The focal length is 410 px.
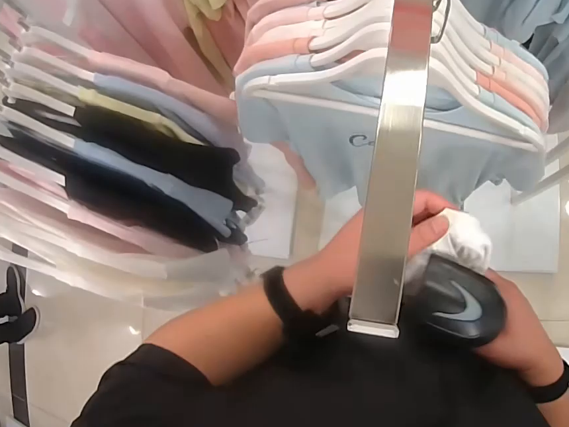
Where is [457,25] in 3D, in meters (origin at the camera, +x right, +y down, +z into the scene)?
(0.165, -0.186, 0.345)

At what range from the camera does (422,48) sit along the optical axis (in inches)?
8.58

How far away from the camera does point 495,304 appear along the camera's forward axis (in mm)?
333

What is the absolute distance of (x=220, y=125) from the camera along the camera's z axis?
659 mm

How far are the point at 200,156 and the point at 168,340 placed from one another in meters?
0.387

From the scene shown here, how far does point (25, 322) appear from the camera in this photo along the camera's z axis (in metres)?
1.605

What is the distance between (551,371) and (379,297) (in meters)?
0.290

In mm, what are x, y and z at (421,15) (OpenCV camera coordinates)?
(82, -124, 221)

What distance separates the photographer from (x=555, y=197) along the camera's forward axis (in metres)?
1.298

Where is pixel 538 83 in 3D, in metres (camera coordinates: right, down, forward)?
(0.294, -0.154, 0.392)

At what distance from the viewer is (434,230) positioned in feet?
1.073

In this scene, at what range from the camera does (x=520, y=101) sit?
0.389 meters

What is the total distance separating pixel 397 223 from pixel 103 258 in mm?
397

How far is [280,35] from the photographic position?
0.462 m

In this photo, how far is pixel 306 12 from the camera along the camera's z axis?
424 millimetres
